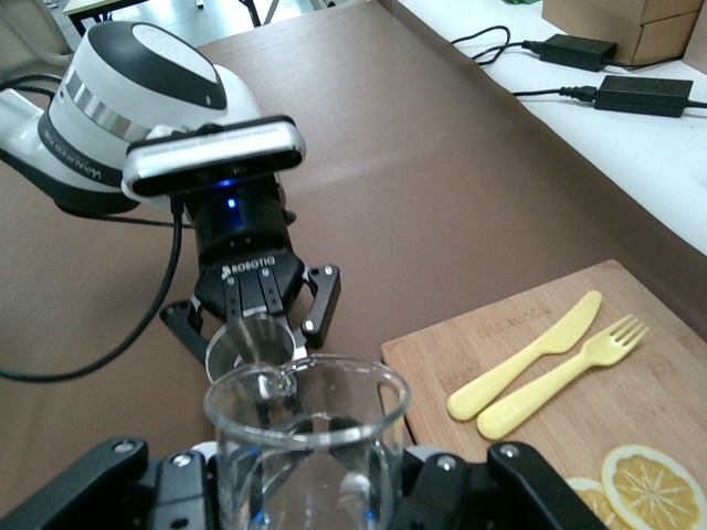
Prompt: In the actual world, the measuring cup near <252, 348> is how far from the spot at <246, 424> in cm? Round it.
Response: Taking depth into account, the measuring cup near <252, 348> and the spot at <246, 424> are 11 centimetres apart.

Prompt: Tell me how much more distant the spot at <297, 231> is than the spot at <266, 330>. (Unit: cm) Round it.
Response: The front-to-back separation from the spot at <266, 330> back to the spot at <297, 231> is 30 centimetres.

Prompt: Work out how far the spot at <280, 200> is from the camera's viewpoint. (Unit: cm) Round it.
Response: The photo places the spot at <280, 200> at a depth of 30 centimetres.

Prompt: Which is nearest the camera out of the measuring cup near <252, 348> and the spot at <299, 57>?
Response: Comparing the measuring cup near <252, 348> and the spot at <299, 57>, the smaller distance from the camera belongs to the measuring cup near <252, 348>.

